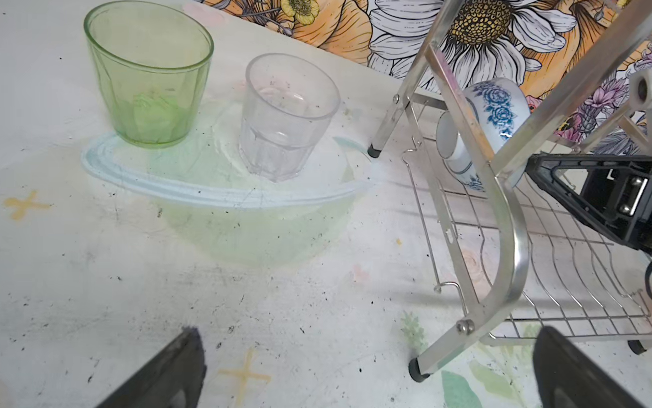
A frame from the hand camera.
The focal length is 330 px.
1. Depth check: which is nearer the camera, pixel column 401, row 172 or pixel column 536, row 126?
pixel column 536, row 126
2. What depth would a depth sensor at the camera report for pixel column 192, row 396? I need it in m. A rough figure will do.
about 0.10 meters
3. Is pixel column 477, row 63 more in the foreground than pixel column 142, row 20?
no
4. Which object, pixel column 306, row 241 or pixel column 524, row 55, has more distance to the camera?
pixel column 524, row 55
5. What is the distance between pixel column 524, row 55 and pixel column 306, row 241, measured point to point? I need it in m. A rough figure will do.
about 0.51 meters
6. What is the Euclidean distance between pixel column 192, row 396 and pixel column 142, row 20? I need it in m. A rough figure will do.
about 0.29 meters
